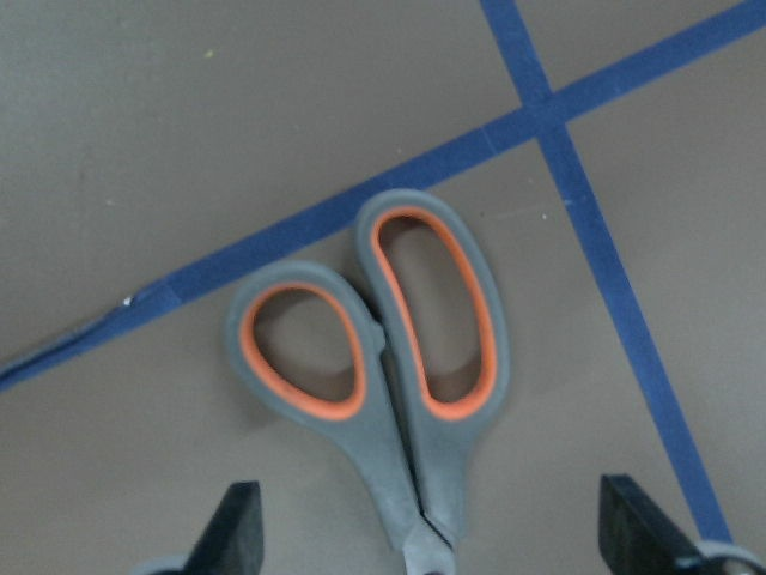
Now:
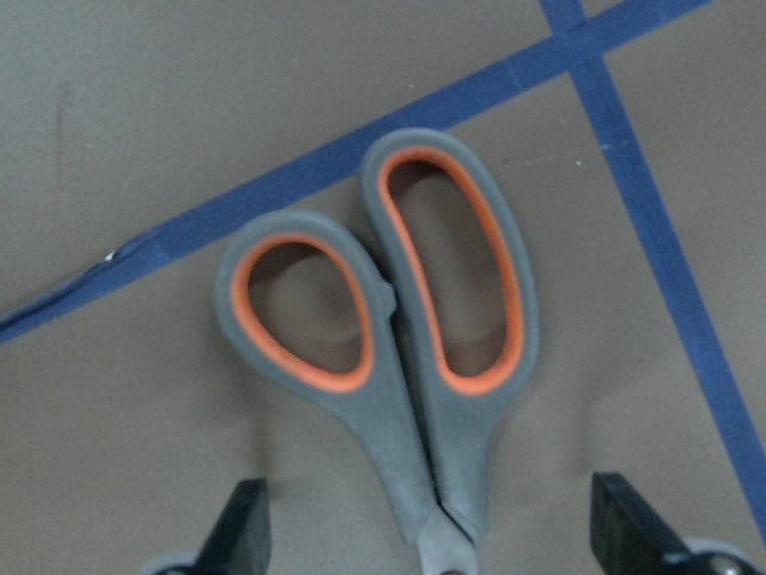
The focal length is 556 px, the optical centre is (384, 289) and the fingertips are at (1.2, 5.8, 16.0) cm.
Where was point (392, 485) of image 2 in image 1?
[380, 500]
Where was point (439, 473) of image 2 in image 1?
[422, 488]
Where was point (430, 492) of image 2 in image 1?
[414, 505]
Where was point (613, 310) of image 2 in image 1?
[573, 343]
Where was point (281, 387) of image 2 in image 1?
[284, 416]
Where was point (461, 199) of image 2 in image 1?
[442, 249]
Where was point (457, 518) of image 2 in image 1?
[438, 526]
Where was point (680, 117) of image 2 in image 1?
[632, 177]
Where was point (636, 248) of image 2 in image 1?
[593, 289]
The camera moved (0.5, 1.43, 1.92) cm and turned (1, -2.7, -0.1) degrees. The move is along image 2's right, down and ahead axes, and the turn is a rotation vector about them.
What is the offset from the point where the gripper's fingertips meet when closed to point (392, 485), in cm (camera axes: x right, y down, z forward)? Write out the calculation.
Same point in image 1: (380, 500)
Lens distortion: small
Without the rotation = (380, 500) rotated by (-1, 2.7, 0.1) degrees = (406, 511)
Disparity in y = 511 - 485 = 26 px
Pixels from centre = 511 - 289 = 222 px
Depth = (focal length * move down - pixels from centre * move ahead) / disparity = (556 * 1.43 - 222 * 1.92) / 26 = (795.08 - 426.24) / 26 = 368.84 / 26 = 14.2 cm
Right of the camera = (x - centre x) * depth / focal length = (392 - 384) * 14.2 / 556 = 0.2 cm
Down from the camera = (y - centre y) * depth / focal length = (485 - 289) * 14.2 / 556 = 5.0 cm
Offset = (right, down, depth) - fingertips = (0.2, 5.0, 14.2) - (1.2, 5.8, 16.0) = (-1.0, -0.8, -1.8) cm
Between the fingers? yes
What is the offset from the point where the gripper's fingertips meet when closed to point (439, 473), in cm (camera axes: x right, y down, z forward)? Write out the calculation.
Same point in image 1: (422, 488)
Lens distortion: small
Without the rotation = (422, 488) rotated by (-1, 2.7, 0.1) degrees = (448, 500)
Disparity in y = 500 - 473 = 27 px
Pixels from centre = 500 - 289 = 211 px
Depth = (focal length * move down - pixels from centre * move ahead) / disparity = (556 * 1.43 - 211 * 1.92) / 27 = (795.08 - 405.12) / 27 = 389.96 / 27 = 14.4 cm
Right of the camera = (x - centre x) * depth / focal length = (439 - 384) * 14.4 / 556 = 1.4 cm
Down from the camera = (y - centre y) * depth / focal length = (473 - 289) * 14.4 / 556 = 4.8 cm
Offset = (right, down, depth) - fingertips = (1.4, 4.8, 14.4) - (1.2, 5.8, 16.0) = (0.2, -1.0, -1.6) cm
Between the fingers? maybe
